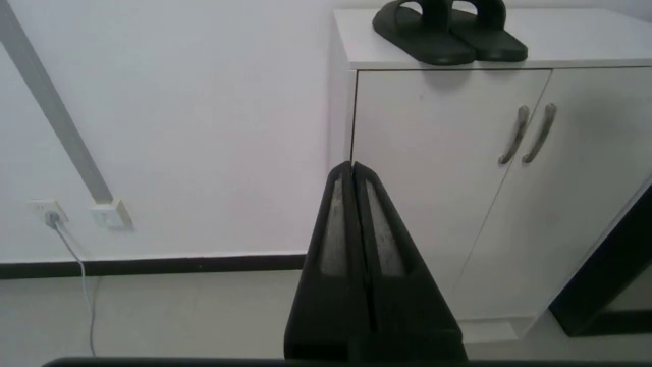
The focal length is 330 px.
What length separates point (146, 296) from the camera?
104.4 centimetres

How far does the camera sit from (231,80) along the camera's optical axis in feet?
2.362

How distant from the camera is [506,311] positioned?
2.779 ft

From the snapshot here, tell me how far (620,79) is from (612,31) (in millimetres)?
155

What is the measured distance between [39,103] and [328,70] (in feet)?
2.047

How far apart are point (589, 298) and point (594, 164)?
571 mm

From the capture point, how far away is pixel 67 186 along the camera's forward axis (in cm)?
86.1

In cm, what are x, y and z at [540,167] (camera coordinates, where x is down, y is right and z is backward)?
(-3.3, 36.4, -54.9)

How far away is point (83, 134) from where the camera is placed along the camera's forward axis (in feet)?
2.546

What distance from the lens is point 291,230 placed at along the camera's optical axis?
1.020 m

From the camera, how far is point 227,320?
100.2cm

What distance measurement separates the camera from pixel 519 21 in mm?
582

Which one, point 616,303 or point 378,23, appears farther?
point 616,303

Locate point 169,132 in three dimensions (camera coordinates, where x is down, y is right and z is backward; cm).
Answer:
(-13.1, -36.2, -78.5)

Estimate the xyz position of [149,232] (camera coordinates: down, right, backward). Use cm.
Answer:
(13.5, -51.6, -98.6)

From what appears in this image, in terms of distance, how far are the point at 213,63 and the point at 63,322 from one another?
35.39 inches

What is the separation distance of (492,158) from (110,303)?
1128 mm

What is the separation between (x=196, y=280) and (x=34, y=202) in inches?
19.29

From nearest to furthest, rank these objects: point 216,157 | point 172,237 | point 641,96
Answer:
point 641,96 < point 216,157 < point 172,237

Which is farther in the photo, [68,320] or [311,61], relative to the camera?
[68,320]

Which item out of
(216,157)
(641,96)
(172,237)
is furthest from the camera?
(172,237)

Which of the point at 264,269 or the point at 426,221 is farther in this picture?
the point at 264,269

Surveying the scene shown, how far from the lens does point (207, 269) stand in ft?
3.588
